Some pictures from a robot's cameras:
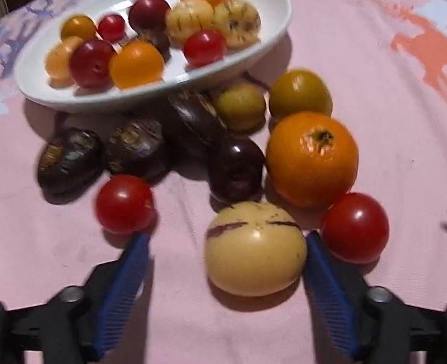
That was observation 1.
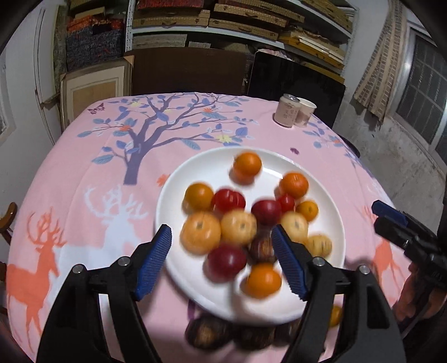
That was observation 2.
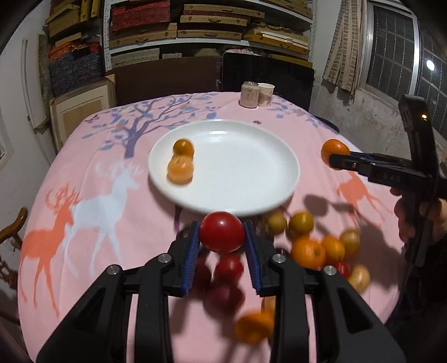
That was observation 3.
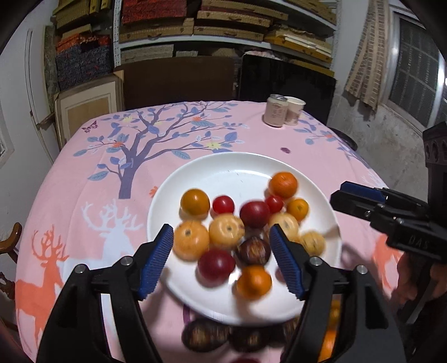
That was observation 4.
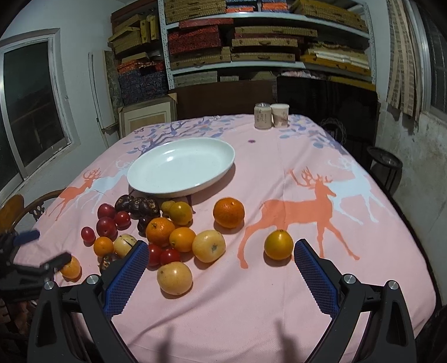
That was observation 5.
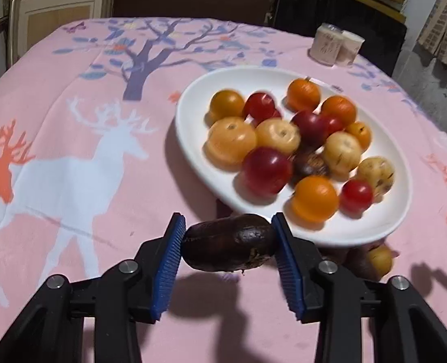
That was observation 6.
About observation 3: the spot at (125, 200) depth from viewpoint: 0.236 m
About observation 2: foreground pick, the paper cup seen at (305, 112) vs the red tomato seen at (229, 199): The red tomato
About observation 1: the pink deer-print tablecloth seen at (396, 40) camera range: 0.214 m
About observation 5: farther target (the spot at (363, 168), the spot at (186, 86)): The spot at (186, 86)
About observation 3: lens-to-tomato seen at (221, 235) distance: 0.105 m
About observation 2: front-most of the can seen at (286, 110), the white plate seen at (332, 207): The white plate
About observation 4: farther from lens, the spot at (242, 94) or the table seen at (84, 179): The spot at (242, 94)
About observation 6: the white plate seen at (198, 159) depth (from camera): 0.191 m
